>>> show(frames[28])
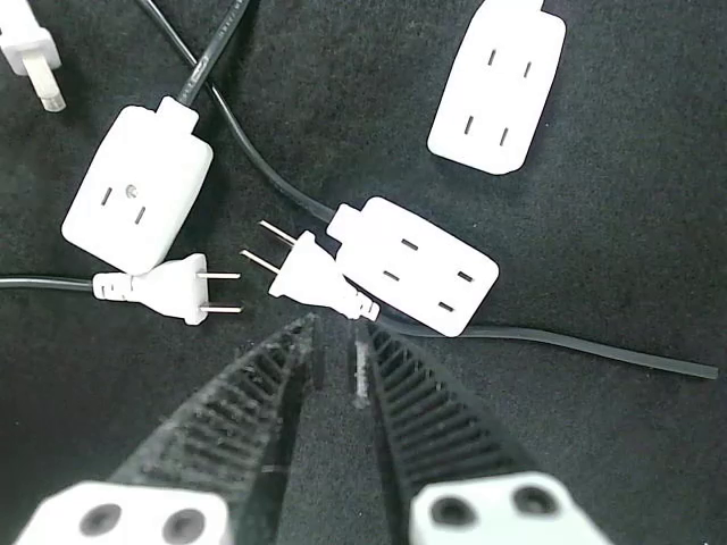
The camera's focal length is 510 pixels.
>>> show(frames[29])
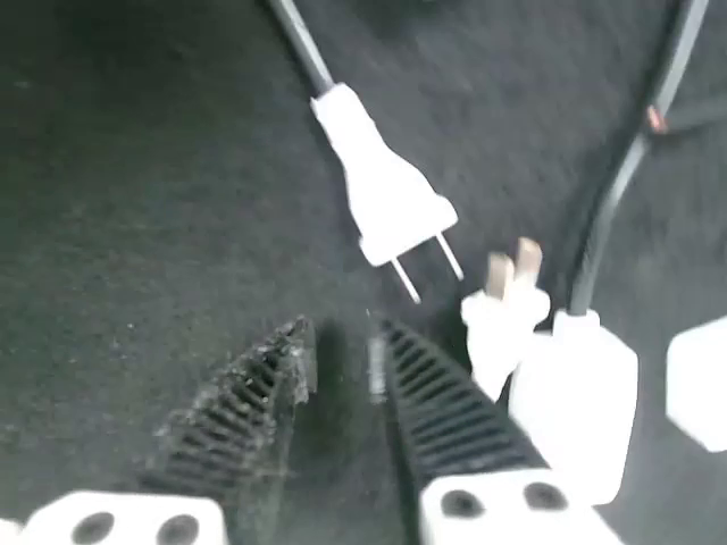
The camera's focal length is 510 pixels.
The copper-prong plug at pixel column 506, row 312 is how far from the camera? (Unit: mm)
136
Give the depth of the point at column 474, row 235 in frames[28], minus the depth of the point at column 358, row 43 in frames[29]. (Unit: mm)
67
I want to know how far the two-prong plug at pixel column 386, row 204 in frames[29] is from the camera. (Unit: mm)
122
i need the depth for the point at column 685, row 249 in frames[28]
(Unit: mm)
186
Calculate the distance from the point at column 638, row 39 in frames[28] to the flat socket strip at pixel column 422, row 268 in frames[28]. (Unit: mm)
107
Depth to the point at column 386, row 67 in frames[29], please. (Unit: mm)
120
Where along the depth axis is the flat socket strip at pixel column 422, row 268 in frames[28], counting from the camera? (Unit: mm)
169
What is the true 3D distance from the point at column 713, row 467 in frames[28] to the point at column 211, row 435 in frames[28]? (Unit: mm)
201
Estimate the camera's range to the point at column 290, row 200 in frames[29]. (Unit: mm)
127
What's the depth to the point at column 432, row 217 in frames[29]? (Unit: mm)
125
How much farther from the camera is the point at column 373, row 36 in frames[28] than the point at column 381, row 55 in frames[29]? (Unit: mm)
56
